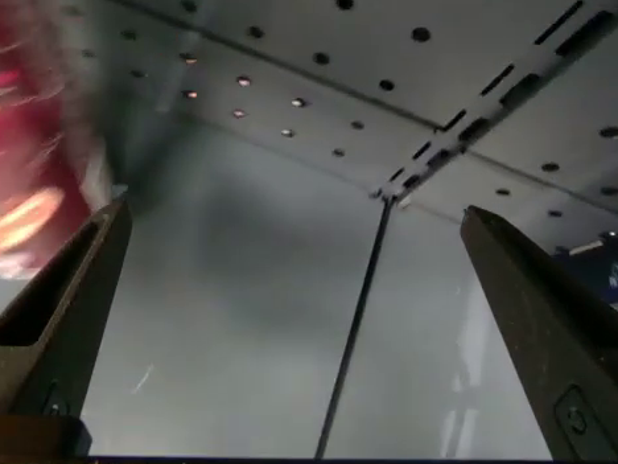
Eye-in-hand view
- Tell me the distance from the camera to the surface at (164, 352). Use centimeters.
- 17.6 centimeters
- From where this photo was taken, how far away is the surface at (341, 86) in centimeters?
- 15.5 centimeters
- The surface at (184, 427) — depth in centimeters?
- 17.0 centimeters
